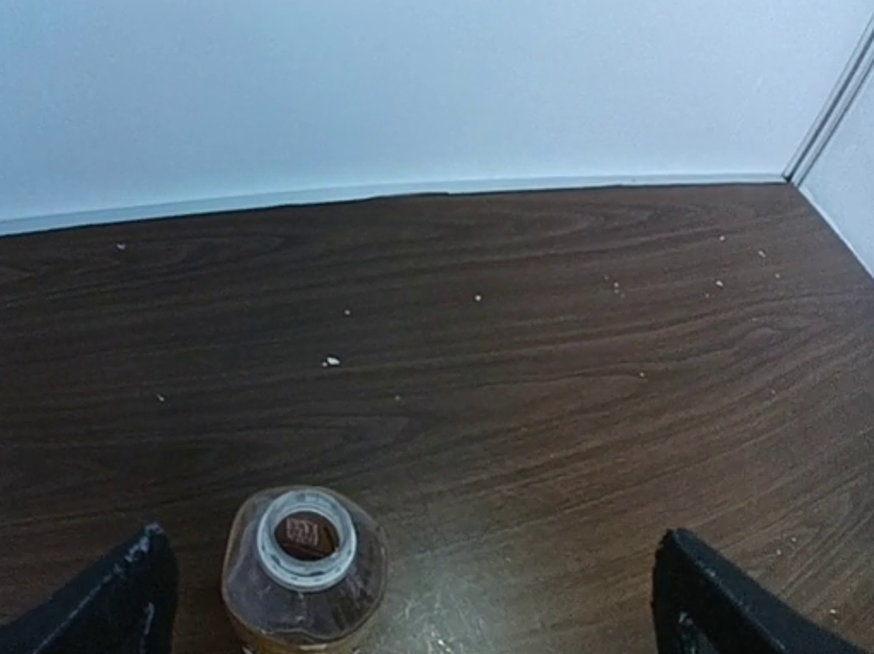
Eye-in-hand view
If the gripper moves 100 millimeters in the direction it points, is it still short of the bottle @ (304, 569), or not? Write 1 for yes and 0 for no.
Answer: 0
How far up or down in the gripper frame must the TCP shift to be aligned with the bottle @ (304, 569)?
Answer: down 62 millimeters
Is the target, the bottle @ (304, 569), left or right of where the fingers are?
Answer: left
